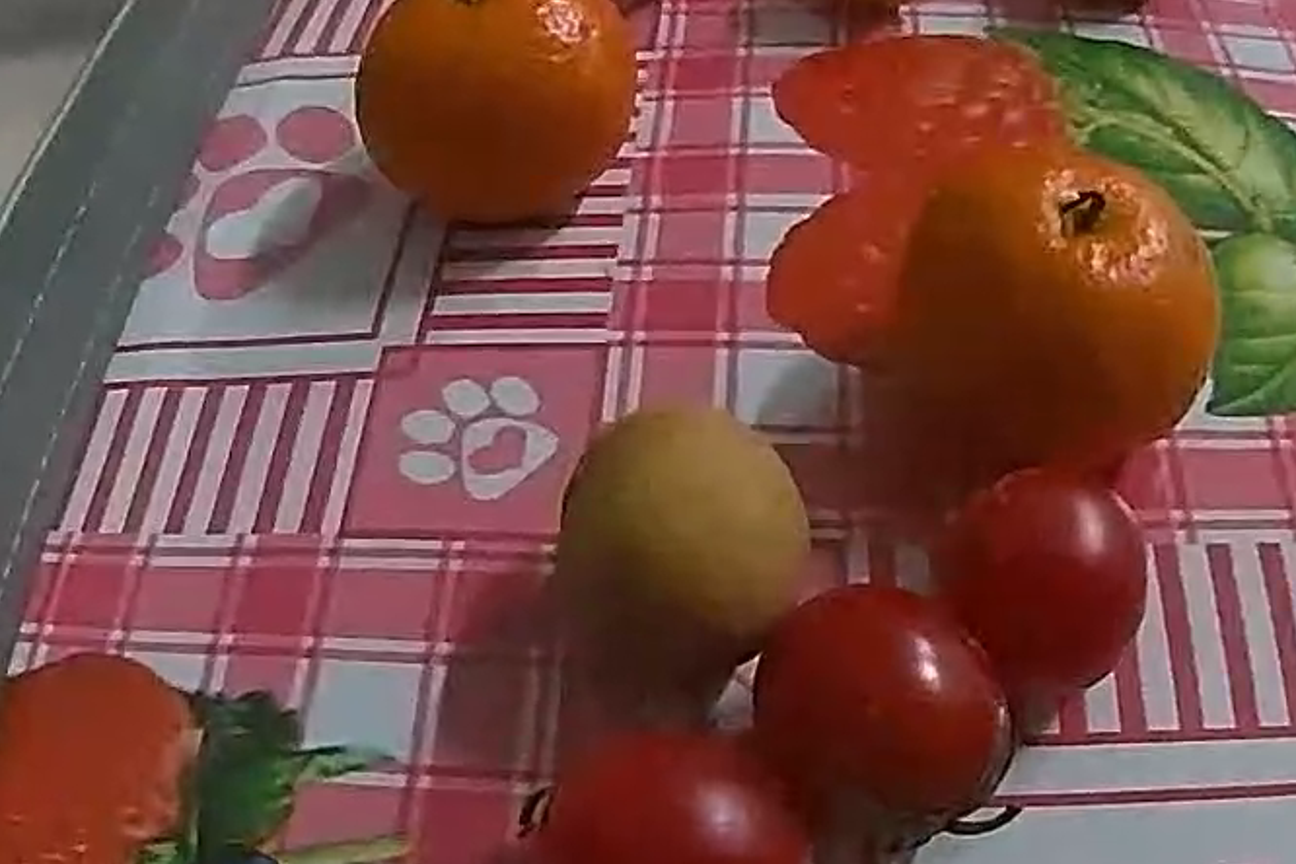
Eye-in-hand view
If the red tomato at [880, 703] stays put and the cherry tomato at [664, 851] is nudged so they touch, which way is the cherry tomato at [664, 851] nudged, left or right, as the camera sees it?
right
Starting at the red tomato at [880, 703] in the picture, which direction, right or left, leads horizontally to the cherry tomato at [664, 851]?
left
